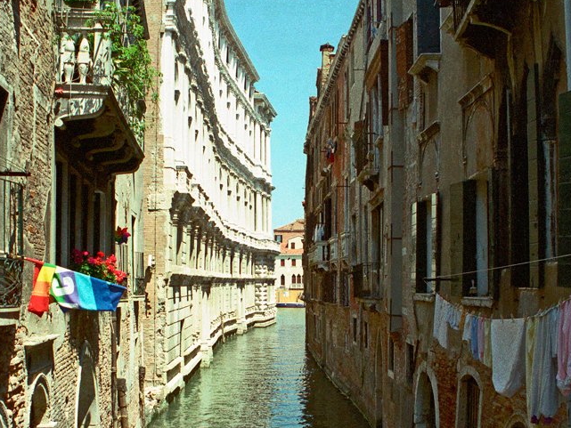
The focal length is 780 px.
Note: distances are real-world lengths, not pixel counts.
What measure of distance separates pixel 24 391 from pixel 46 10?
4.24 m

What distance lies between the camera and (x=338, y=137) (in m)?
27.3

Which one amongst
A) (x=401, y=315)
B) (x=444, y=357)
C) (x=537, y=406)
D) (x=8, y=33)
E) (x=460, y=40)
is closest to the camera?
(x=537, y=406)

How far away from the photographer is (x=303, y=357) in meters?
34.6

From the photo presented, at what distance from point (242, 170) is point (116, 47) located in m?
33.4

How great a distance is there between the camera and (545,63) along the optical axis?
7.03 m

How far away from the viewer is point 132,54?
447 inches

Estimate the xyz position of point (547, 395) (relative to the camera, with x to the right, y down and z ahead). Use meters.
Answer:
(1.99, 1.38, 5.96)

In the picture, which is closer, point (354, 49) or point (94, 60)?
point (94, 60)

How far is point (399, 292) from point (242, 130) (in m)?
31.9

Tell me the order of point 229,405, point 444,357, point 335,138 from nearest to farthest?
point 444,357 < point 229,405 < point 335,138

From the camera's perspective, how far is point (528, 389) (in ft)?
21.0

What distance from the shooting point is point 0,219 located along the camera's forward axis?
7192mm

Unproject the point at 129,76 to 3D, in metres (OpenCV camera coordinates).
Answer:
(-2.27, -2.00, 11.42)

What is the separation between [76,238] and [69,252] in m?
0.35

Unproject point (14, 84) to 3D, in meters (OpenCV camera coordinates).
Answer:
(-2.62, -1.26, 7.57)

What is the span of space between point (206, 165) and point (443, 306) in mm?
20853

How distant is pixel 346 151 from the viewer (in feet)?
81.3

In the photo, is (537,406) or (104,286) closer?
(537,406)

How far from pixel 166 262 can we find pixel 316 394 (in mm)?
6508

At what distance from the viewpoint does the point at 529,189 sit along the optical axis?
24.9 ft

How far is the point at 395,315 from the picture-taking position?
47.4 ft

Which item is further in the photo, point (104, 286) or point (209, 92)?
point (209, 92)
